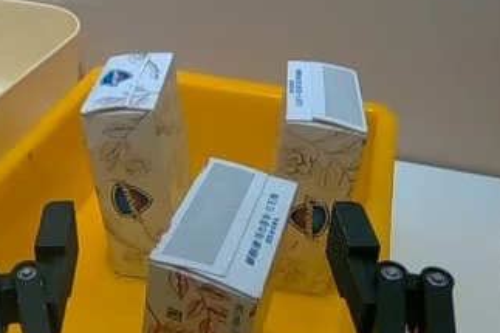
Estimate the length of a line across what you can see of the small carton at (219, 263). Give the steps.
Real span ~ 3.5 cm
Edge pixels: (155, 248), (268, 275)
Apparent span = sqrt((268 - 155)**2 + (275 - 248)**2) = 116 px
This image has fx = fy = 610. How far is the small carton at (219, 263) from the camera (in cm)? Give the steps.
Depth = focal length * real span / apparent span = 610 * 3.5 / 116 = 18.4 cm
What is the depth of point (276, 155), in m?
0.27
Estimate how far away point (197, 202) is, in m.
0.20
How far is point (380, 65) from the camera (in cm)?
39.4
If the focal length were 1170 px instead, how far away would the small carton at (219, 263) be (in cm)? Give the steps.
Depth = focal length * real span / apparent span = 1170 * 3.5 / 116 = 35.3 cm
